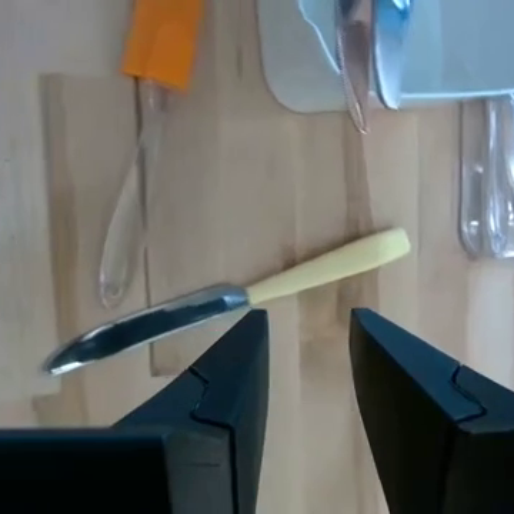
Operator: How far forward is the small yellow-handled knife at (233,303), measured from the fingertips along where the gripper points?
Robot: 13.7 cm
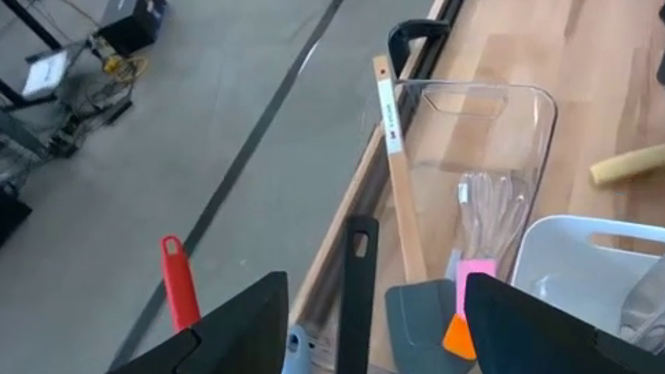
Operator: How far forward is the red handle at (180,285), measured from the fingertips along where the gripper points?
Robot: 21.3 cm
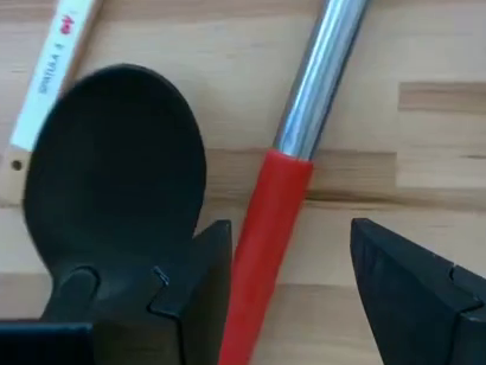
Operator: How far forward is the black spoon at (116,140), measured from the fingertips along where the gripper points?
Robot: 3.9 cm
